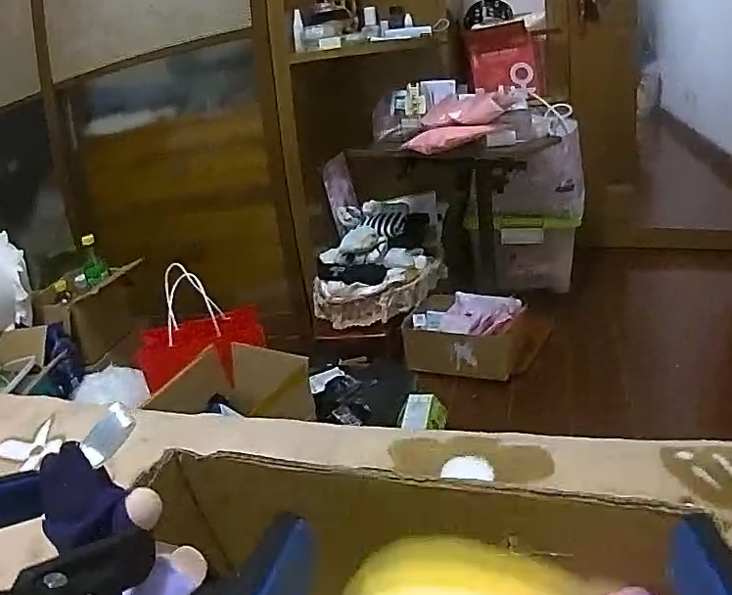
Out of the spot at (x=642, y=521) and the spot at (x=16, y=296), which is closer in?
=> I'd say the spot at (x=642, y=521).
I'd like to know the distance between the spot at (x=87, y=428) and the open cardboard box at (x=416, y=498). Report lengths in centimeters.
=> Around 39.9 centimeters, point to point.
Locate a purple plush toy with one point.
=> (x=103, y=508)
